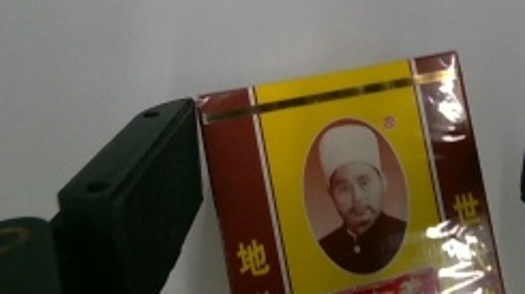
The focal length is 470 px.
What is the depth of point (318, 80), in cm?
10.0
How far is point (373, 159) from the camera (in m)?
0.10
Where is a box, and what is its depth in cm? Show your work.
Location: (363, 267)
Endpoints: (224, 245), (485, 199)
Span in pixels = √((485 − 224)² + (245 − 199)²) = 265 px
Actual span ≈ 5.7 cm
Distance from the camera = focal length × actual span ÷ span in pixels = 470 × 5.7 ÷ 265 = 10.1 cm
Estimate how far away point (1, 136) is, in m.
0.11
